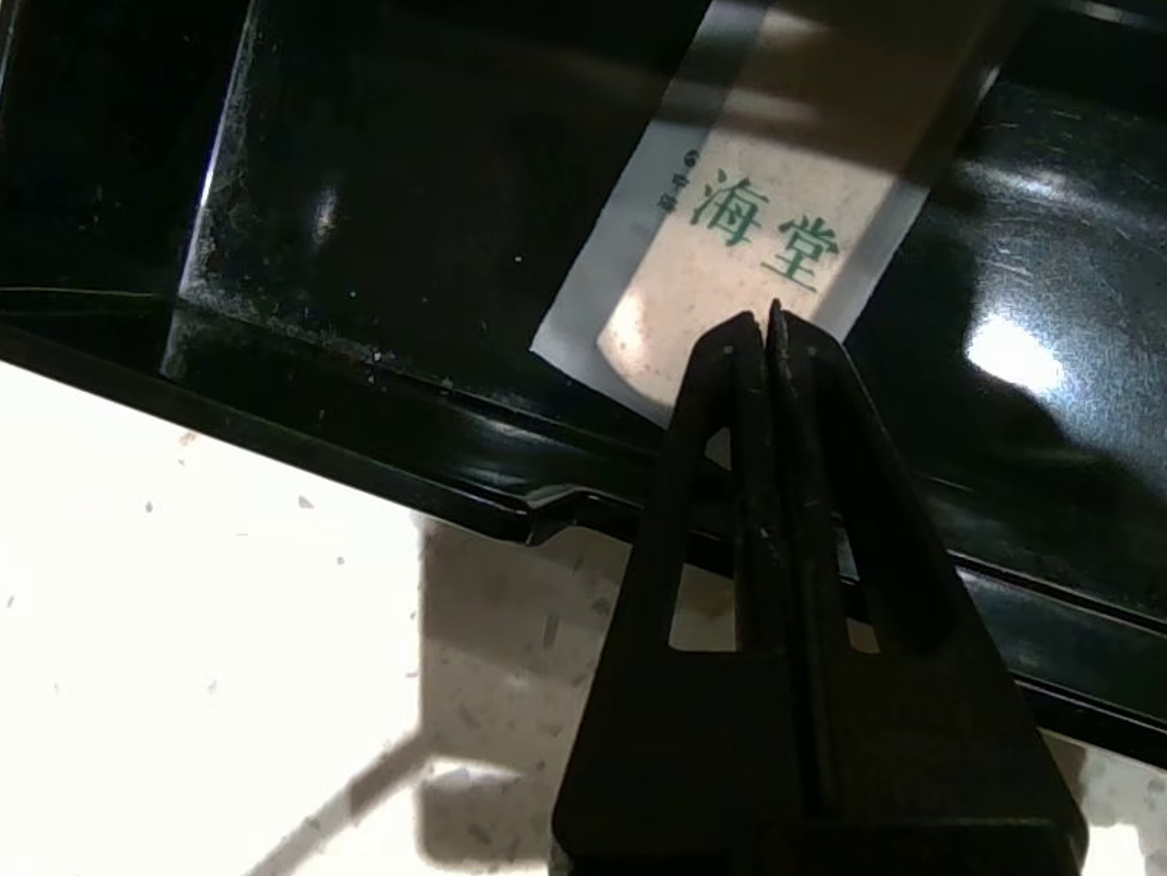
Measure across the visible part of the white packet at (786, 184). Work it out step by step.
Real size ≈ 3.6 cm
Edges: (657, 115), (897, 243)
Size in pixels = √((897 − 657)² + (243 − 115)²) = 272 px
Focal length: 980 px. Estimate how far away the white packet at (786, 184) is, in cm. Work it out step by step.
Depth = focal length × real size ÷ size in pixels = 980 × 3.6 ÷ 272 = 13.0 cm
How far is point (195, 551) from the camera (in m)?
0.165
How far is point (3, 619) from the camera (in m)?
0.171
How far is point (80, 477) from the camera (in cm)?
16.7
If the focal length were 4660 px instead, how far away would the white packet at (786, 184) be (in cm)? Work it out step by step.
Depth = focal length × real size ÷ size in pixels = 4660 × 3.6 ÷ 272 = 61.7 cm
